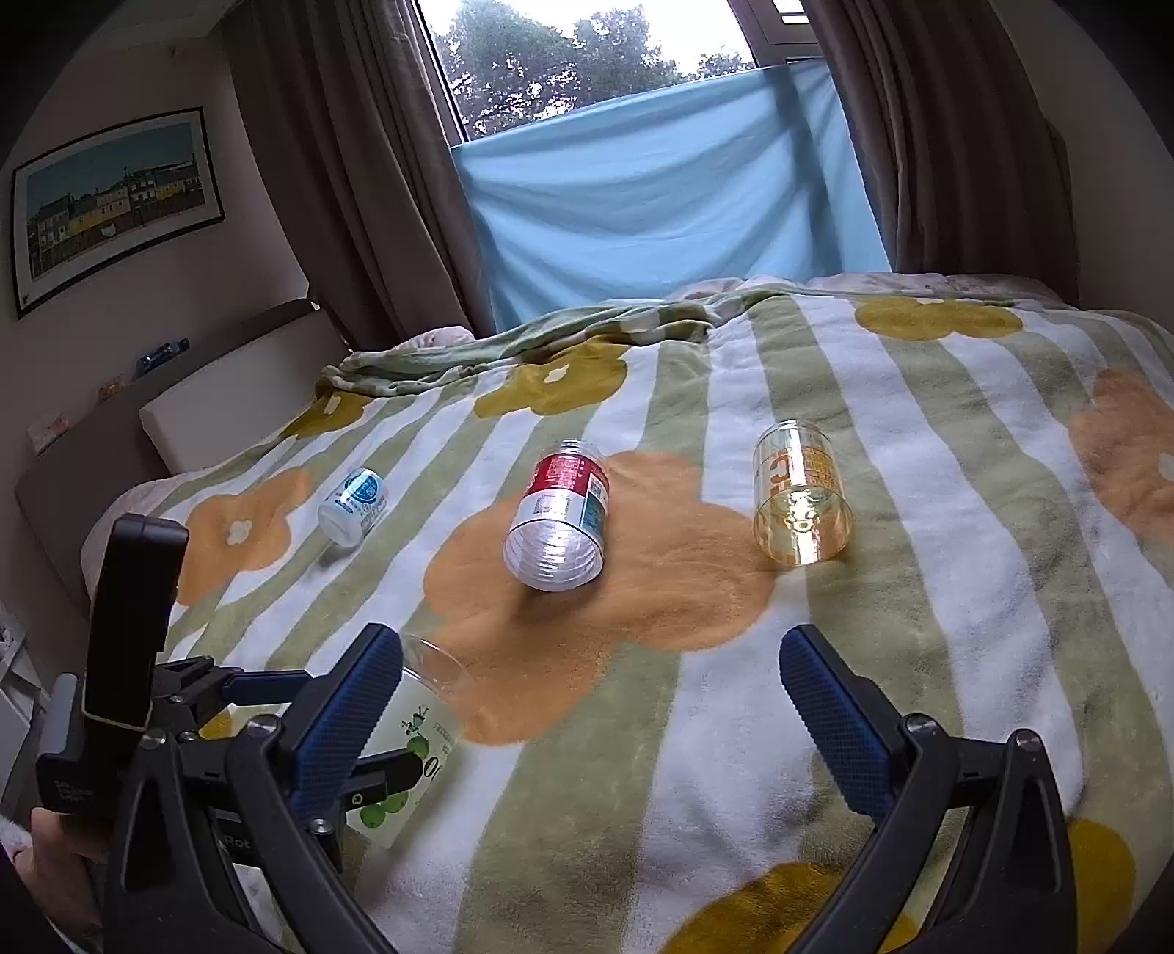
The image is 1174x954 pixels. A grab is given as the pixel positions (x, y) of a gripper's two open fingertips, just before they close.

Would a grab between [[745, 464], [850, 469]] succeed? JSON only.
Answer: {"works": true}

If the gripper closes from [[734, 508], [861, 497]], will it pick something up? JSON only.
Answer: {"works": true}

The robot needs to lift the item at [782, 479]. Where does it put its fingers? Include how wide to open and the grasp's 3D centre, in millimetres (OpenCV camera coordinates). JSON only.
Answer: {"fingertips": [[740, 500], [854, 491]], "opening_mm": 78, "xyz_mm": [136, -4, 274]}

